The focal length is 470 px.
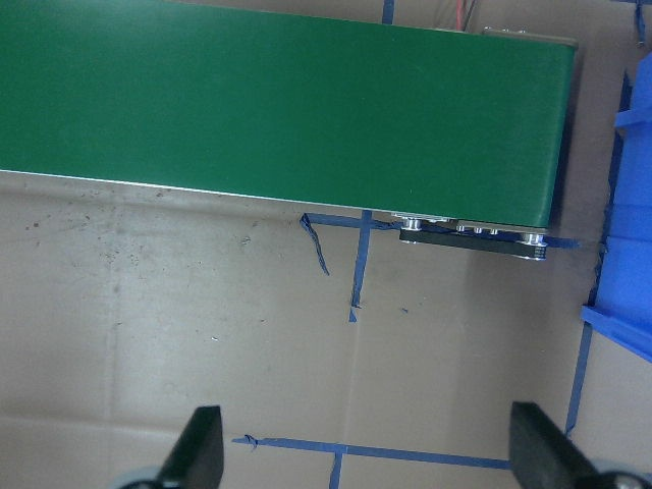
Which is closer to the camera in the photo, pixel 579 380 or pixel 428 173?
pixel 428 173

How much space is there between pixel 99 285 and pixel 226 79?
0.252 m

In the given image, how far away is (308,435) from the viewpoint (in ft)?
1.636

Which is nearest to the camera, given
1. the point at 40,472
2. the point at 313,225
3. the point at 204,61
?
the point at 204,61

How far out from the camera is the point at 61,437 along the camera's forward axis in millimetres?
502

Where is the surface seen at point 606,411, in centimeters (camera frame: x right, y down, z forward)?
(28.8, 17.8, 49.1)

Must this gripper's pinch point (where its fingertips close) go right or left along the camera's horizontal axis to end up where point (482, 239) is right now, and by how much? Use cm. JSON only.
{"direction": "right", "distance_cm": 11.9}

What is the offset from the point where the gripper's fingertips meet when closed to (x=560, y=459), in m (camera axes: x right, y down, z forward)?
(0.044, -0.007, -0.047)

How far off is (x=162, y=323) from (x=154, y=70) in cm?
24.8

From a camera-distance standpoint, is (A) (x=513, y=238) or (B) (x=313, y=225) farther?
(B) (x=313, y=225)

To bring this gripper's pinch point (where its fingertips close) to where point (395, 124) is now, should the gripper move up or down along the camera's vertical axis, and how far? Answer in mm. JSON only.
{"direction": "up", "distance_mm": 157}

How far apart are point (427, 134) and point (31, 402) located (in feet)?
1.604

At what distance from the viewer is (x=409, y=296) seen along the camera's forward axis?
480 mm

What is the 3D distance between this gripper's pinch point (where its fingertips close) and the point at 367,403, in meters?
0.353

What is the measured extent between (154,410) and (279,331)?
159mm

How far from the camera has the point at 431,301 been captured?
0.480 meters

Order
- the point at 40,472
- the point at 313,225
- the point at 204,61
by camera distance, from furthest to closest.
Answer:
the point at 40,472
the point at 313,225
the point at 204,61

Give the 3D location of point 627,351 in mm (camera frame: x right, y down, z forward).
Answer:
(304, 114, 483)

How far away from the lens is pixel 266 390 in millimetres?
494

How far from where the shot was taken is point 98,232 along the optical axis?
0.476 meters

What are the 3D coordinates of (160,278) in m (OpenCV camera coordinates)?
(-0.175, 0.038, 0.481)

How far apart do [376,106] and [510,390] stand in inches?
12.69

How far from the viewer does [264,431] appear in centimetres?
49.9

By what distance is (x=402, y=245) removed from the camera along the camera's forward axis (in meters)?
0.474

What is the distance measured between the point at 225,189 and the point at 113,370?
245 mm

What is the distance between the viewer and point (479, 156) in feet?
1.293
